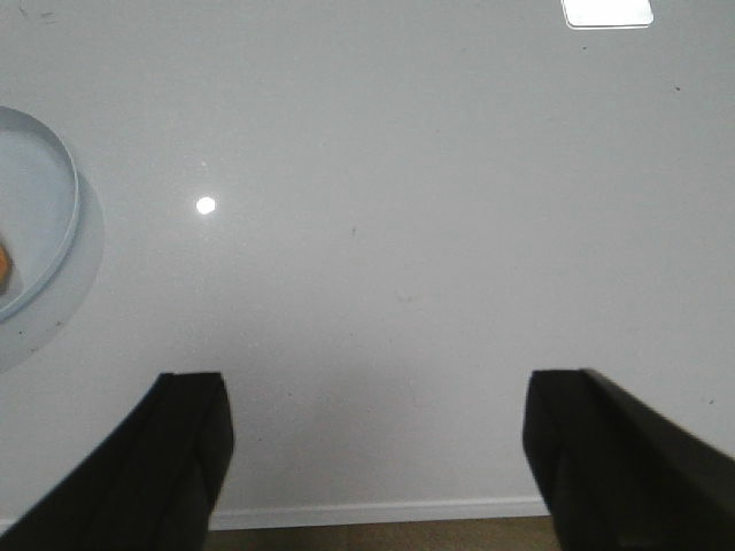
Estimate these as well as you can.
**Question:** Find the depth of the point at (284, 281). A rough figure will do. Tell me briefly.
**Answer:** Roughly 38 centimeters from the viewpoint.

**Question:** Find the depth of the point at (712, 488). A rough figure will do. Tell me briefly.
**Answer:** Roughly 7 centimeters from the viewpoint.

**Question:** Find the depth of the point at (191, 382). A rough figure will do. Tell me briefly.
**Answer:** Roughly 10 centimeters from the viewpoint.

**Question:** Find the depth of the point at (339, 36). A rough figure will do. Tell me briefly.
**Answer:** Roughly 47 centimeters from the viewpoint.

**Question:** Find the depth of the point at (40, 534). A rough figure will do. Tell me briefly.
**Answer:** Roughly 7 centimeters from the viewpoint.

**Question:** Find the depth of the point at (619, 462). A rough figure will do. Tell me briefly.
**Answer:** Roughly 8 centimeters from the viewpoint.

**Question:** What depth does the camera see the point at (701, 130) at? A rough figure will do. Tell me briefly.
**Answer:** Estimated at 43 centimeters.

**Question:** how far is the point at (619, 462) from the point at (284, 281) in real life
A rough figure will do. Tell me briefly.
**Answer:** Roughly 31 centimeters.

